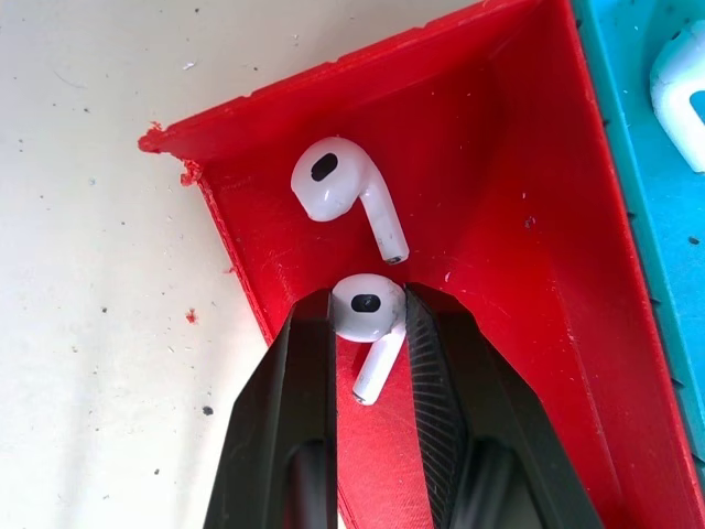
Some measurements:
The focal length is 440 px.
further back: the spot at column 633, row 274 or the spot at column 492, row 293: The spot at column 492, row 293.
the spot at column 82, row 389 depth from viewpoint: 13.4 cm.
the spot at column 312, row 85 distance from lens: 7.8 cm.
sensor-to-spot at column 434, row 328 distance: 7.6 cm.
